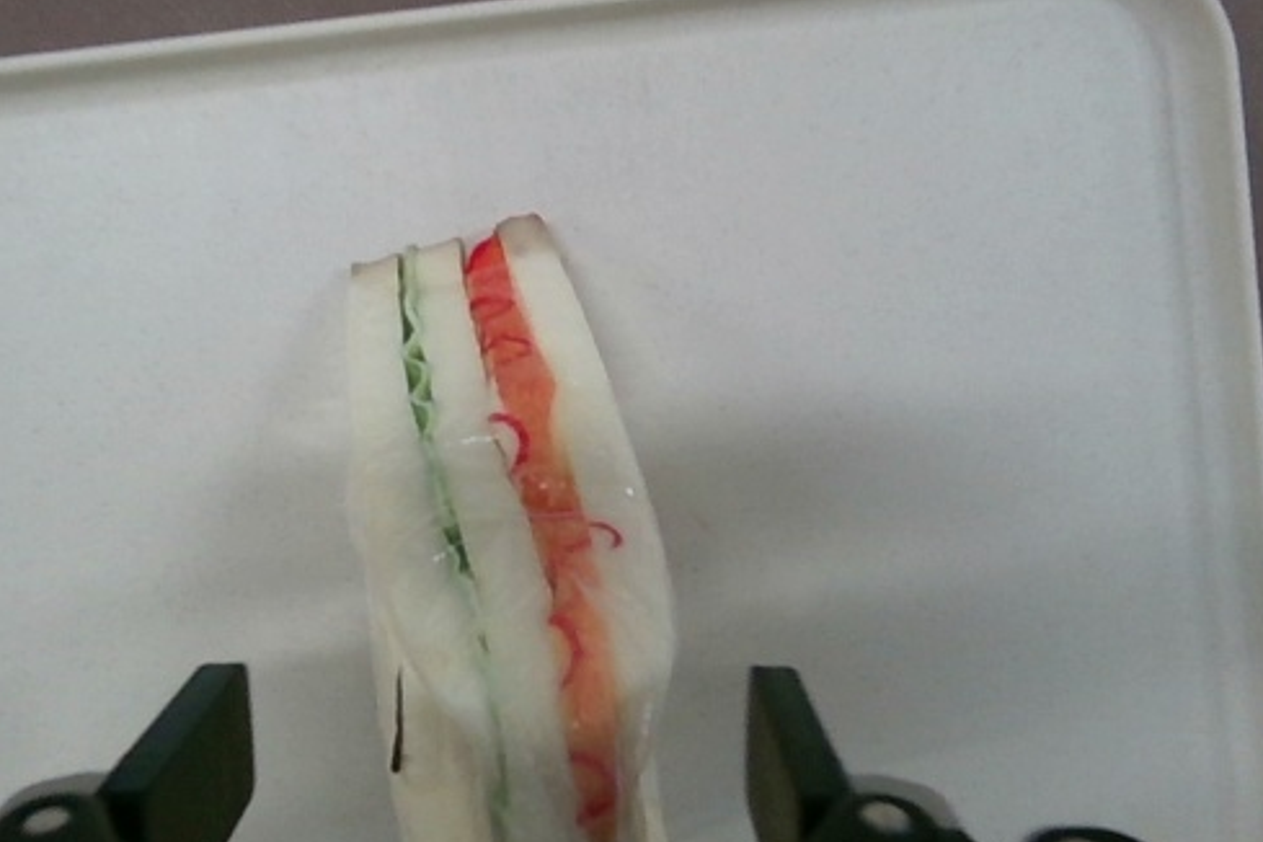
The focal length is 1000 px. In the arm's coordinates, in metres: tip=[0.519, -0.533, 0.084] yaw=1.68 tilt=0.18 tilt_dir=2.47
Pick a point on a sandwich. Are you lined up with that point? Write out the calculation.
Sandwich: at (512, 597)
Spot straight below the gripper: (506, 695)
Offset right in the image ≈ 0.002 m
Offset up in the image ≈ 0.015 m
Image right, in the arm's axes = (cos(yaw), sin(yaw)) = (cos(1.68), sin(1.68)) = (-0.109, 0.994)
Image up, in the arm's axes = (-sin(yaw), cos(yaw)) = (-0.994, -0.109)
Move = offset right × image right + offset up × image up = 0.002 × (-0.109, 0.994) + 0.015 × (-0.994, -0.109) = (-0.015, 0.000) m
Target = tip + move = (0.519, -0.533) + (-0.015, 0.000) = (0.504, -0.533) m
Distance to move = √((-0.015)² + 0.000²) = 0.015 m
Lined up (within 0.02 m)? 0.015 < 0.02, so yes
